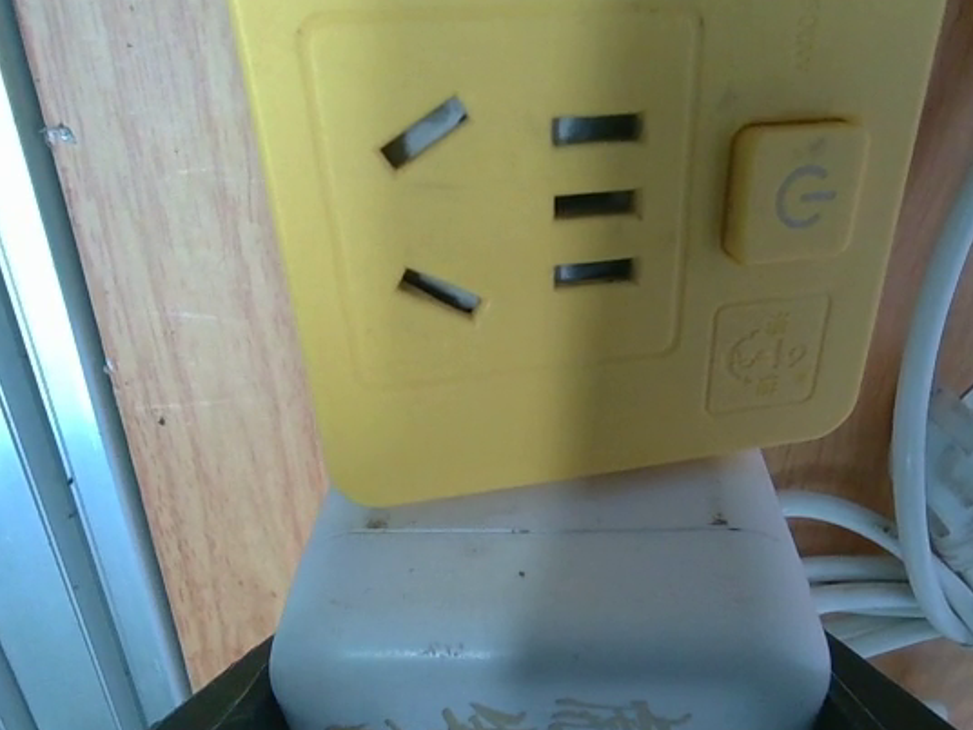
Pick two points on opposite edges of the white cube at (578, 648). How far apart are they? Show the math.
Actual span ≈ 5.4 cm
Edges: (273, 648), (826, 648)
Span in pixels = 826 - 273 = 553 px
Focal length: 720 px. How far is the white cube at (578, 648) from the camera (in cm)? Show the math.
Distance from the camera = focal length * actual span / span in pixels = 720 * 5.4 / 553 = 7.0 cm
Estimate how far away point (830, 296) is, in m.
0.072
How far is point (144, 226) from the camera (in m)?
0.142
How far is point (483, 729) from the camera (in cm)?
7.2
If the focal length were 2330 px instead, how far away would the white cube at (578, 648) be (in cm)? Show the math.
Distance from the camera = focal length * actual span / span in pixels = 2330 * 5.4 / 553 = 22.8 cm
